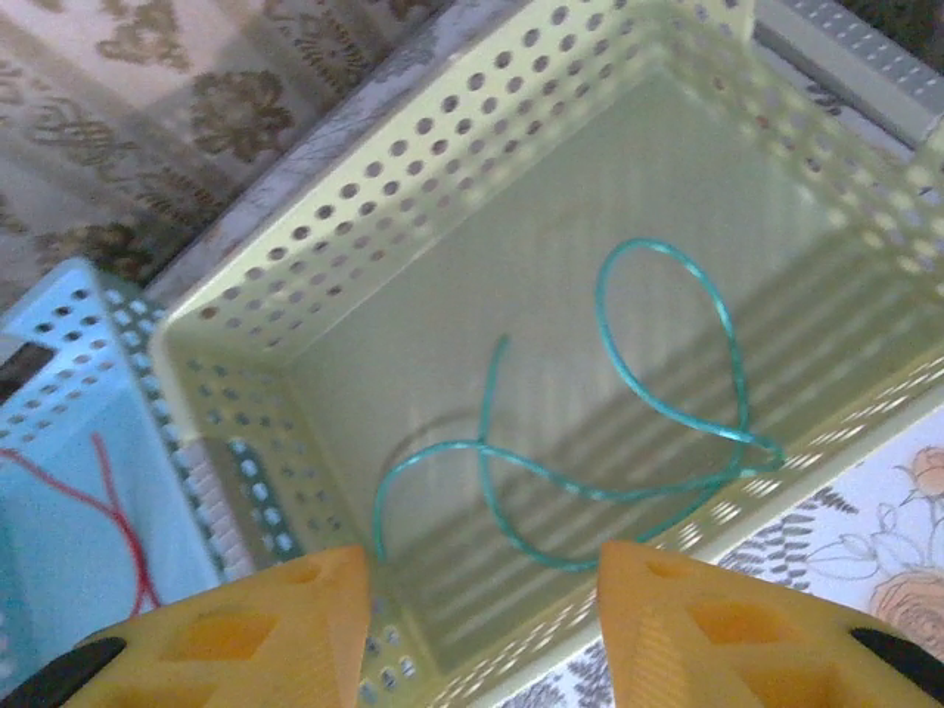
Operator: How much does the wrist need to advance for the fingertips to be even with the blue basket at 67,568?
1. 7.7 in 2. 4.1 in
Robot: 1.
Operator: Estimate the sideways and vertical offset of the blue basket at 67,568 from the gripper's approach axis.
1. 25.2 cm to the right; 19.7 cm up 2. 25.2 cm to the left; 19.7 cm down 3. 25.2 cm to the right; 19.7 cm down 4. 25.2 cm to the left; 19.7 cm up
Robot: 2.
